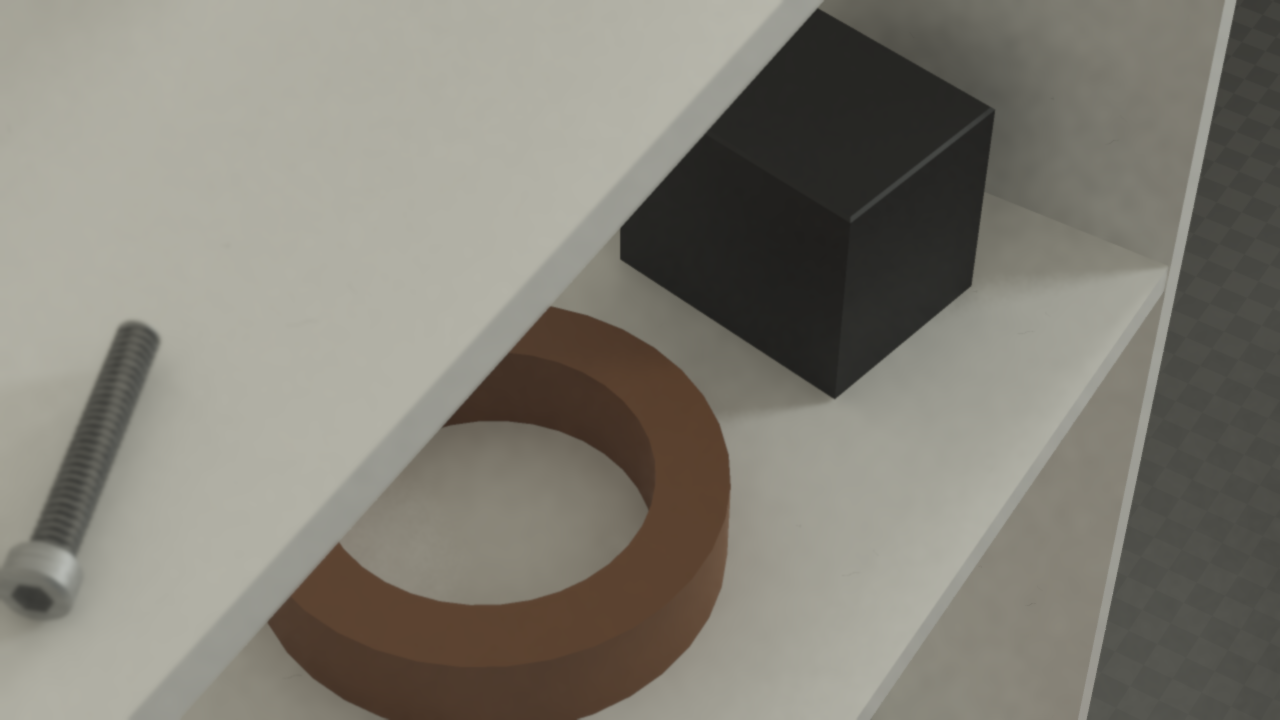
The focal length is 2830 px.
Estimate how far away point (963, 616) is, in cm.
85.8
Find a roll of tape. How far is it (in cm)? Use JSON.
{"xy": [579, 624], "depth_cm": 60.9}
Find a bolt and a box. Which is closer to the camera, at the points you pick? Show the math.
Bolt: pixel (79, 482), depth ~ 33.9 cm
Box: pixel (824, 206), depth ~ 64.8 cm
Depths: 33.9 < 64.8
Answer: bolt
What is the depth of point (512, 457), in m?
0.67
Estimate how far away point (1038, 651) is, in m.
0.85
